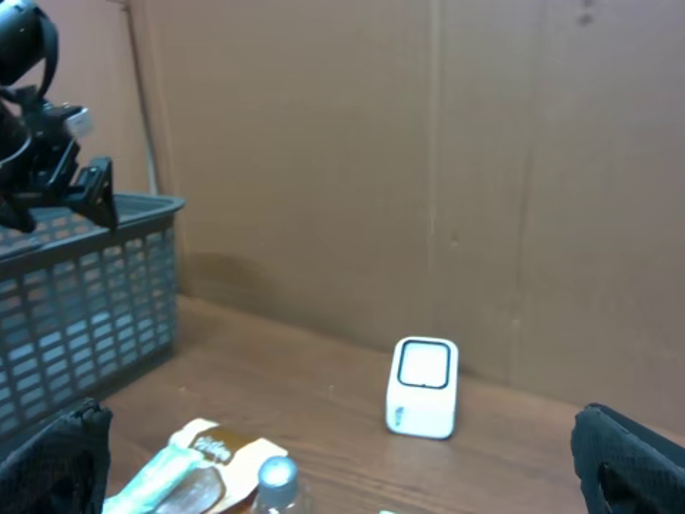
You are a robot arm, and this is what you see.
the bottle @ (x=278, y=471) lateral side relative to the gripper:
left
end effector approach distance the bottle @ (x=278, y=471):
186mm
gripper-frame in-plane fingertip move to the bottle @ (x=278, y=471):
left: 59mm / down: 234mm
